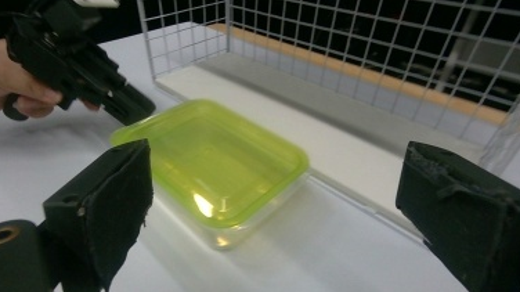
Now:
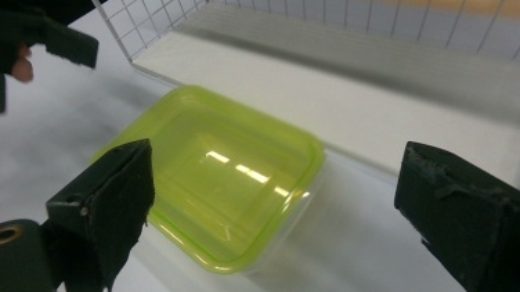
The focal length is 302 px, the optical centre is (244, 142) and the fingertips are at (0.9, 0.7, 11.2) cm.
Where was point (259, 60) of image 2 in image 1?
[263, 99]
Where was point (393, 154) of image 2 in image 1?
[362, 184]
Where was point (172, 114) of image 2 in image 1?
[188, 116]
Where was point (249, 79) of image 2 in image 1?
[253, 110]
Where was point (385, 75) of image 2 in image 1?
[363, 129]
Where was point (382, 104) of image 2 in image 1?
[358, 148]
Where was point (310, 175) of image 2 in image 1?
[294, 175]
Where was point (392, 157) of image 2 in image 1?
[361, 185]
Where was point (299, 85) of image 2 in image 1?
[294, 122]
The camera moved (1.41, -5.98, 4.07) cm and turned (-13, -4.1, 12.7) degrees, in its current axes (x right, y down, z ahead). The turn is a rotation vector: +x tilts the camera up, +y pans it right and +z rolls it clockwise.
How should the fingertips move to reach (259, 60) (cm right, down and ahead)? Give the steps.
In image 1: (263, 99)
Lens distortion: small
With the camera's turn undone = (263, 99) rotated by (13, 4.1, -12.7) degrees = (268, 20)
Shift in y = 20 - 60 = -40 px
Pixels from centre = 20 - 142 = -122 px
Depth = (focal length × move down - pixels from centre × move ahead) / shift = (302 × (-5.98) - (-122) × 4.07) / (-40) = (-1805.96 - (-496.54)) / (-40) = -1309.42 / (-40) = 32.7 cm
Right of the camera = (x - centre x) × depth / focal length = (259 - 244) × 32.7 / 302 = 1.6 cm
Down from the camera = (y - centre y) × depth / focal length = (60 - 142) × 32.7 / 302 = -8.9 cm
Offset = (right, down, depth) - fingertips = (1.6, -8.9, 32.7) - (0.9, 0.7, 11.2) = (0.7, -9.6, 21.5) cm
Between the fingers? no
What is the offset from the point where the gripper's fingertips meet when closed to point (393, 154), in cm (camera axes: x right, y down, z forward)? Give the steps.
In image 1: (362, 184)
Lens distortion: small
With the camera's turn undone = (362, 184) rotated by (13, 4.1, -12.7) degrees = (387, 85)
Shift in y = 85 - 154 = -69 px
Pixels from centre = 85 - 142 = -57 px
Depth = (focal length × move down - pixels from centre × move ahead) / shift = (302 × (-5.98) - (-57) × 4.07) / (-69) = (-1805.96 - (-231.99)) / (-69) = -1573.97 / (-69) = 22.8 cm
Right of the camera = (x - centre x) × depth / focal length = (393 - 244) × 22.8 / 302 = 11.2 cm
Down from the camera = (y - centre y) × depth / focal length = (154 - 142) × 22.8 / 302 = 0.9 cm
Offset = (right, down, depth) - fingertips = (11.2, 0.9, 22.8) - (0.9, 0.7, 11.2) = (10.3, 0.2, 11.6) cm
Between the fingers? no
